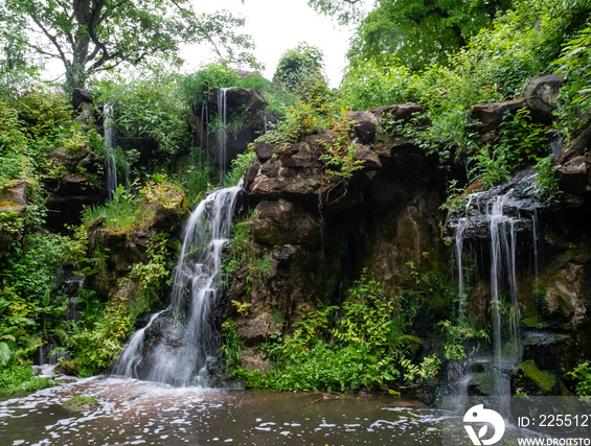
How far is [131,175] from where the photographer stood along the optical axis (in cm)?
1288

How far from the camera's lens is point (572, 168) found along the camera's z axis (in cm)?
545

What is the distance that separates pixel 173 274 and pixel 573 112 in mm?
7916

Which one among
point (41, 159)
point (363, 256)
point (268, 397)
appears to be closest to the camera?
point (268, 397)

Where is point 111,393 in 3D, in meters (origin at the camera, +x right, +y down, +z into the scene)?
(-3.11, 2.88, 6.43)

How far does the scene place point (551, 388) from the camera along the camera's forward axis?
5120mm

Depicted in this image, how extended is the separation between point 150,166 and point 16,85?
5244 mm

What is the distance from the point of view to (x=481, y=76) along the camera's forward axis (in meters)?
8.57

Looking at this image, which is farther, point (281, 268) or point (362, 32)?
point (362, 32)

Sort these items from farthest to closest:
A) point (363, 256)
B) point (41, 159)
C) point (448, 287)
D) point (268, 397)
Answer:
point (41, 159) → point (363, 256) → point (448, 287) → point (268, 397)

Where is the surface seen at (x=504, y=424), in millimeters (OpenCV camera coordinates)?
(2639, 2558, 5041)

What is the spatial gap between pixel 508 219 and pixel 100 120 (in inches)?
507

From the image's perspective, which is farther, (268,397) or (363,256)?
(363,256)

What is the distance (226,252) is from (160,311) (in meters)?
1.96

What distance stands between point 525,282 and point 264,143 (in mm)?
5750

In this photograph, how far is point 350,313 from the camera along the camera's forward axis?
8099mm

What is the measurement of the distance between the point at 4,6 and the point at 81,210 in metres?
11.1

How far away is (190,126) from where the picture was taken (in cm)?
1282

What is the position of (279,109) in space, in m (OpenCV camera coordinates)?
(-0.51, -3.59, 12.70)

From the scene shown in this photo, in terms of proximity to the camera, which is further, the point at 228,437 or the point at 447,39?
the point at 447,39

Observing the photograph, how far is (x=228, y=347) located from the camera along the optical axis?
7.65 metres

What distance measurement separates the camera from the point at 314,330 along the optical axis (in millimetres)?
7956

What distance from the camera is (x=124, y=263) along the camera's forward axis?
949cm
